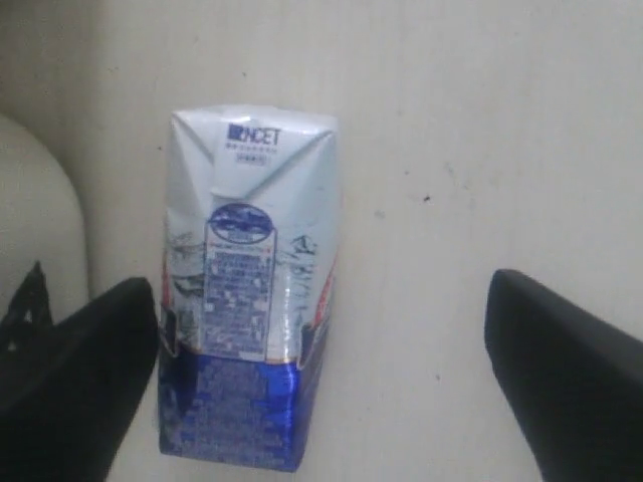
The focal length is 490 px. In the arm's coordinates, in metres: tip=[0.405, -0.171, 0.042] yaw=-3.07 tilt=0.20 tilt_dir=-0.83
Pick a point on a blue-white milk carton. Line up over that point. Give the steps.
Blue-white milk carton: pixel (249, 301)
Where the gripper would land: (345, 269)
Offset right in the image: about -0.021 m
Offset up in the image: about 0.009 m, after correcting for the viewing angle (in raw pixels, the point is below the landing spot)
Image right, in the arm's axes = (cos(yaw), sin(yaw)) = (cos(-3.07), sin(-3.07)) = (-0.997, -0.072)
Image up, in the arm's axes = (-sin(yaw), cos(yaw)) = (0.072, -0.997)
Move = offset right * image right + offset up * image up = -0.021 * (-0.997, -0.072) + 0.009 * (0.072, -0.997) = (0.022, -0.007) m
Goal = tip + move = (0.405, -0.171) + (0.022, -0.007) = (0.427, -0.178) m
Distance to move = sqrt(0.022^2 + (-0.007)^2) = 0.023 m
Lined up before moving (within 0.02 m)? 0.023 >= 0.02, so no
